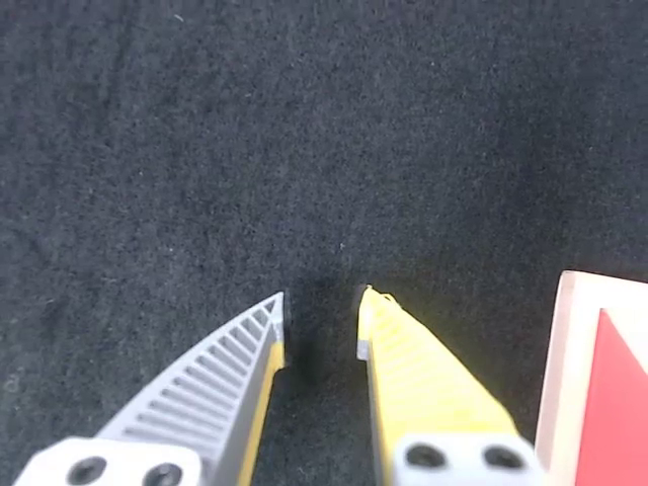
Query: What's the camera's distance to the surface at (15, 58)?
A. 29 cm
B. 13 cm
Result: B
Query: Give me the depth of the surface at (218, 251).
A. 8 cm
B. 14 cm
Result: B
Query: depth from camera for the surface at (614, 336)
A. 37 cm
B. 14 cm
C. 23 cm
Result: B
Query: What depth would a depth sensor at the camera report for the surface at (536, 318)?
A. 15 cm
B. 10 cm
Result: A
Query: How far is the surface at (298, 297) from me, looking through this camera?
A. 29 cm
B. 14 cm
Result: B
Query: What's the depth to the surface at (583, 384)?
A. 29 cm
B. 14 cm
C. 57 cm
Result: B
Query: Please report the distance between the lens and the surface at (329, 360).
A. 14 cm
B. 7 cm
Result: A
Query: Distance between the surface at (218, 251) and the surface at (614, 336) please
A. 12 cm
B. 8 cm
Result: A
